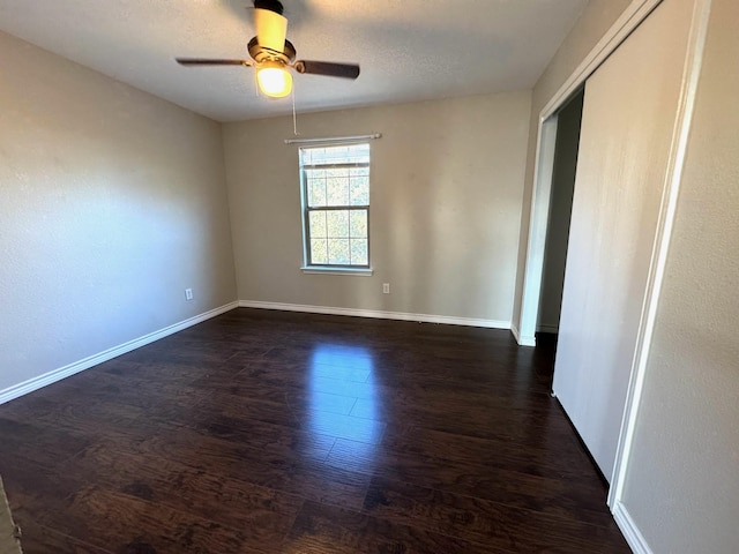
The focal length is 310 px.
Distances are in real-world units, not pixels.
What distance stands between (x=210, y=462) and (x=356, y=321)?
2.23 m

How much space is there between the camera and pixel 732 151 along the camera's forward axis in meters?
0.80

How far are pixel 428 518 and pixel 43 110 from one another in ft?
11.4

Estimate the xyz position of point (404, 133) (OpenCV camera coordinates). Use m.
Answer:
(0.38, -1.54, 3.26)

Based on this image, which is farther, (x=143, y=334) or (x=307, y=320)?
(x=307, y=320)

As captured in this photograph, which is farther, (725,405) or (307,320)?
(307,320)

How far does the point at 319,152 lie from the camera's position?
142 inches

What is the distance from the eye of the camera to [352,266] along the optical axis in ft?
12.5

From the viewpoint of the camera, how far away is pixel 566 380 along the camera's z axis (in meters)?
1.89

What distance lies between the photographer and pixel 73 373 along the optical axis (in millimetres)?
2424

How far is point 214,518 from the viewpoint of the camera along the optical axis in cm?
126

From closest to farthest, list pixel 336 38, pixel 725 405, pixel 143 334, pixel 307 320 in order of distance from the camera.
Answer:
pixel 725 405 → pixel 336 38 → pixel 143 334 → pixel 307 320

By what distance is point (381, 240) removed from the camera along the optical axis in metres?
3.56

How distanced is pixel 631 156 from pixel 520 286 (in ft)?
6.28

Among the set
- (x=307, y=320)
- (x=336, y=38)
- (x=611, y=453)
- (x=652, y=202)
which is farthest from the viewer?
(x=307, y=320)

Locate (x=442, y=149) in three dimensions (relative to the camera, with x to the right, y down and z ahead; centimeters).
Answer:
(77, -133, 319)

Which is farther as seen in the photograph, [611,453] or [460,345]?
[460,345]

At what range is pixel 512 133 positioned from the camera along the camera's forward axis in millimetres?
3012

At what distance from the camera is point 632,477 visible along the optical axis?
117 centimetres

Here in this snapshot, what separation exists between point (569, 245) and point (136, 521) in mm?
2593

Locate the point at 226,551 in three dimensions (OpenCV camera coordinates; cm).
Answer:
(-53, 102, 114)

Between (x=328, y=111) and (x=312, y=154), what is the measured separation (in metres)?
0.50

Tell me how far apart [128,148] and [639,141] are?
3642 millimetres
